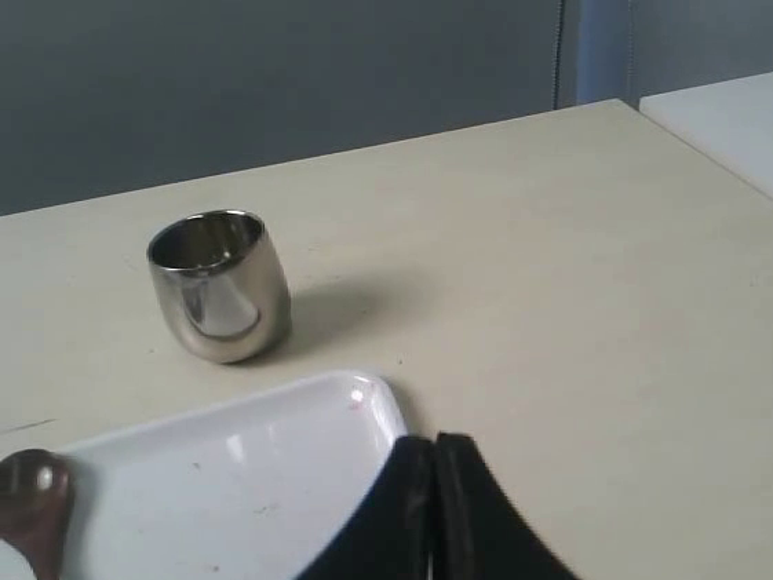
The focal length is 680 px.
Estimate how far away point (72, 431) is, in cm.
37.9
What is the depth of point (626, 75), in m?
0.871
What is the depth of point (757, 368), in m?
0.364
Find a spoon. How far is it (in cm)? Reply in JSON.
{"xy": [35, 475], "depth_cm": 33.7}
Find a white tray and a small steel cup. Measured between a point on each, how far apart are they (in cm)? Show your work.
White tray: at (203, 509), depth ≈ 32.7 cm
Small steel cup: at (215, 269), depth ≈ 36.7 cm
Gap across the image ≈ 11.7 cm
Depth gap = 36.7 - 32.7 = 4.0 cm
Total distance = sqrt(gap across the image^2 + depth gap^2) = sqrt(11.7^2 + 4.0^2) = 12.4 cm
